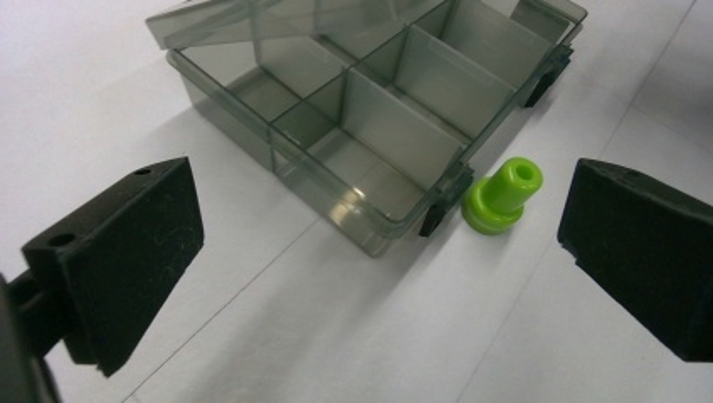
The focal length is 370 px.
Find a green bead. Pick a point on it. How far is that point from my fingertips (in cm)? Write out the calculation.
Where the fingertips would meet: pixel (372, 185), depth ~ 10.8 cm
Green bead: pixel (496, 197), depth ~ 16.2 cm
Forward = object depth - fingertip depth = 16.2 - 10.8 = 5.4 cm
Right of the fingertips ~ 5.7 cm
Down from the fingertips ~ 0.3 cm
Straight-line distance = sqrt(forward**2 + right**2 + down**2) = sqrt(5.4**2 + 5.7**2 + 0.3**2) = 7.9 cm
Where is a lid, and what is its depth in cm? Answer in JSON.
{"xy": [200, 22], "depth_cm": 16.5}
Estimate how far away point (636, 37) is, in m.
0.29
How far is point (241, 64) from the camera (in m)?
0.21
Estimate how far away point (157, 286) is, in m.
0.07
